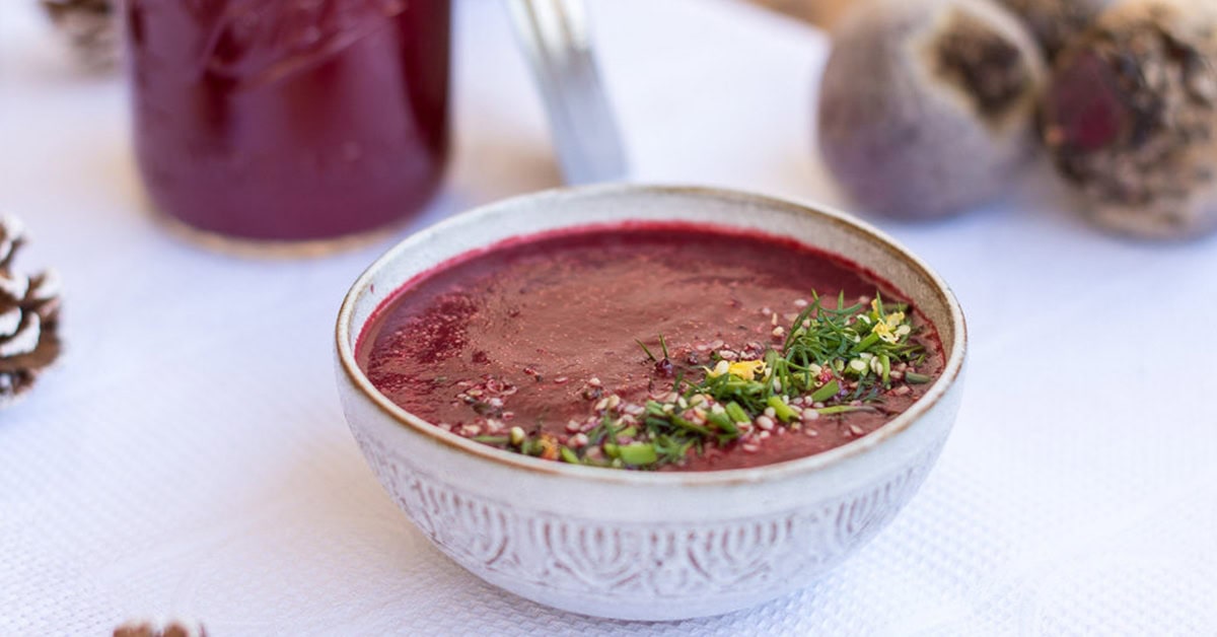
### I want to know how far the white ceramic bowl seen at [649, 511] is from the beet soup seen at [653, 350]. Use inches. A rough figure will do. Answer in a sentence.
The white ceramic bowl seen at [649, 511] and the beet soup seen at [653, 350] are 3 inches apart.

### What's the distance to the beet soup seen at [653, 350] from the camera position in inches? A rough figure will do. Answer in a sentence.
The beet soup seen at [653, 350] lies at roughly 18 inches from the camera.

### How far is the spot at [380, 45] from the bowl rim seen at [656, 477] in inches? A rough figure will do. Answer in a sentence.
The straight-line distance between the spot at [380, 45] and the bowl rim seen at [656, 477] is 10 inches.

